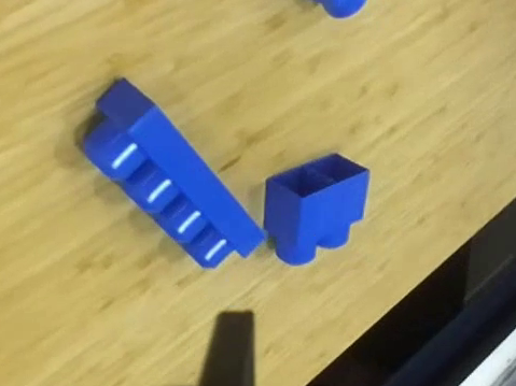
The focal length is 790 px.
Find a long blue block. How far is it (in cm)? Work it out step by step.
Location: (139, 149)
Opposite edges: (142, 208), (197, 154)
Size in the image = sqrt((197 - 142)**2 + (208 - 154)**2) = 77 px
Actual size ~ 3.8 cm
Depth = focal length * actual size / size in the image = 790 * 3.8 / 77 = 39.0 cm
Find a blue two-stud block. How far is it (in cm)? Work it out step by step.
Location: (316, 193)
Opposite edges: (303, 164), (335, 247)
Size in the image = sqrt((335 - 303)**2 + (247 - 164)**2) = 89 px
Actual size ~ 6.1 cm
Depth = focal length * actual size / size in the image = 790 * 6.1 / 89 = 54.1 cm
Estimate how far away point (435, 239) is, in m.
0.711
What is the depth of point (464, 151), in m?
0.678
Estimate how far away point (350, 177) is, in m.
0.513
